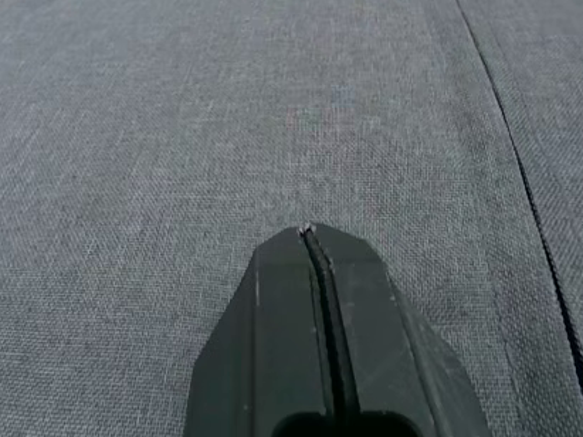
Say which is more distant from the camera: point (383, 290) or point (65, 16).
point (65, 16)
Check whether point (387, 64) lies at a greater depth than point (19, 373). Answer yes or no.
yes
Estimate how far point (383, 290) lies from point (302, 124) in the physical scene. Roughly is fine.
3 in
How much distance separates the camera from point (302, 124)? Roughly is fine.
5 in
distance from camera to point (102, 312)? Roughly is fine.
4 in
